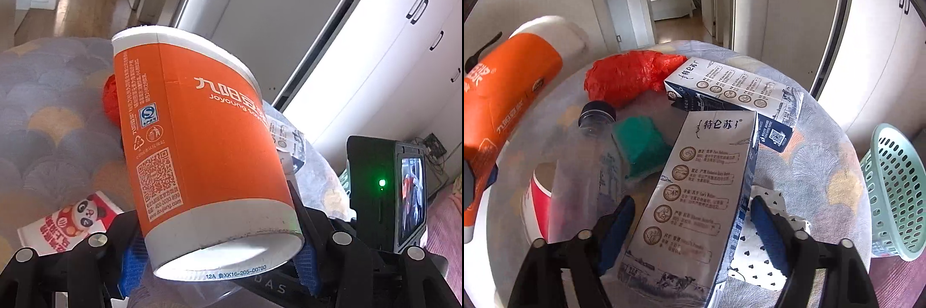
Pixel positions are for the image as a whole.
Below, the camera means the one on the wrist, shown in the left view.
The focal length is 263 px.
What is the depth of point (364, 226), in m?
0.106
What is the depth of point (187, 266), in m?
0.088
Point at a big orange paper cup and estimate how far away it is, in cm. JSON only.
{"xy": [196, 149], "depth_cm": 8.7}
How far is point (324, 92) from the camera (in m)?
0.852
